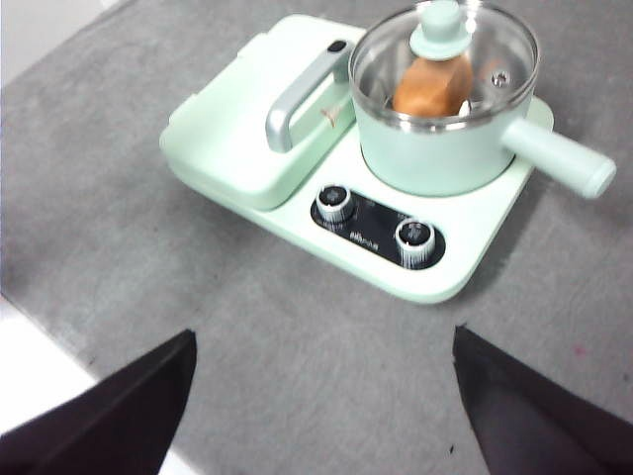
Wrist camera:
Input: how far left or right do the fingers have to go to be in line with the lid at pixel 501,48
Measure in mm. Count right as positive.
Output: 147
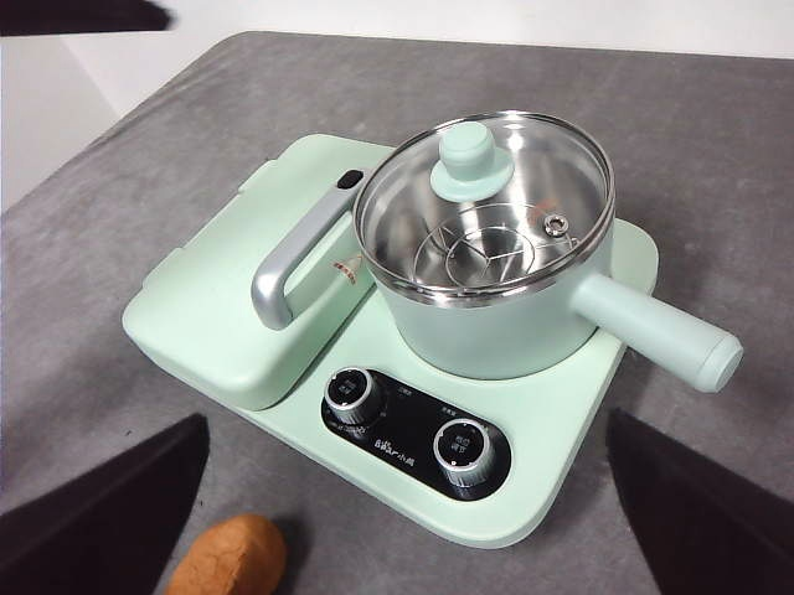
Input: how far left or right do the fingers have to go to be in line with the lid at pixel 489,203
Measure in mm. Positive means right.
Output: 47
